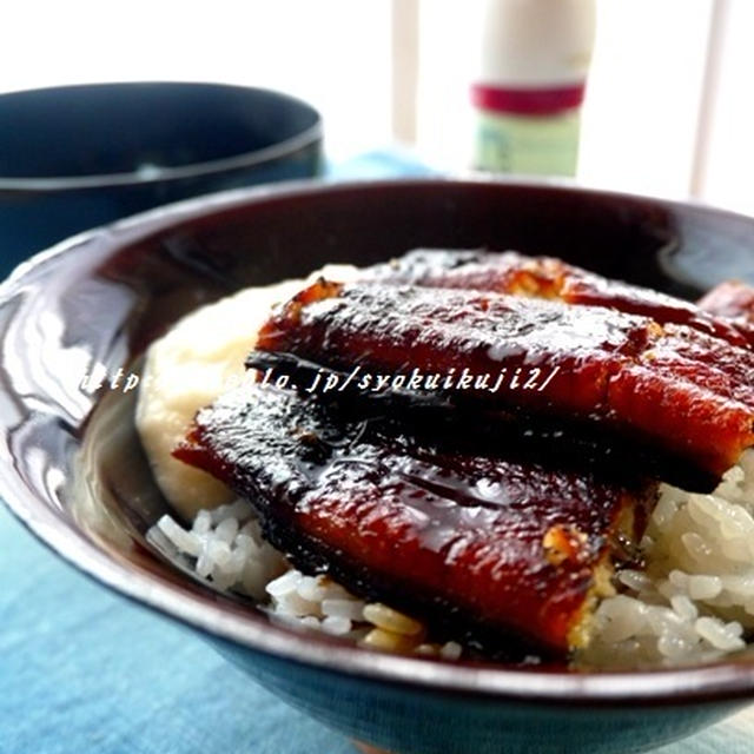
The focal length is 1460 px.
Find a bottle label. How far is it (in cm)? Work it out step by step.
Location: (528, 143)
Edge pixels: (475, 143), (577, 143)
Size in the image = 577 - 475 = 102 px
Actual size ≈ 3.8 cm
Depth = focal length · actual size / size in the image = 1460 · 3.8 / 102 = 54.4 cm
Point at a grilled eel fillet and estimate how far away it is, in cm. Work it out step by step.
Location: (425, 516)
Edge pixels: (189, 435), (606, 576)
Size in the image = √((606 - 189)² + (576 - 435)²) = 440 px
Actual size ≈ 9.0 cm
Depth = focal length · actual size / size in the image = 1460 · 9.0 / 440 = 29.9 cm
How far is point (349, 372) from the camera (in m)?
0.33
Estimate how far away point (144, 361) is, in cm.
38.8
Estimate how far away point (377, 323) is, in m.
0.33
